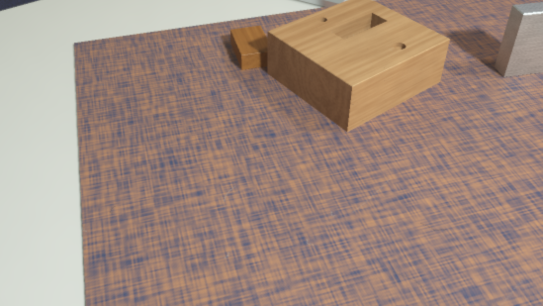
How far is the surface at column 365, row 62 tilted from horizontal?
~0 deg.

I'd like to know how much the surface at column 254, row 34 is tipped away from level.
~0 deg.

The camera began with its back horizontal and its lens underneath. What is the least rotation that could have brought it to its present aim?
~48 deg.

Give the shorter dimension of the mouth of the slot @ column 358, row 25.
~0.019m.

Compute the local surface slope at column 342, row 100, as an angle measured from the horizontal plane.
~90 deg.

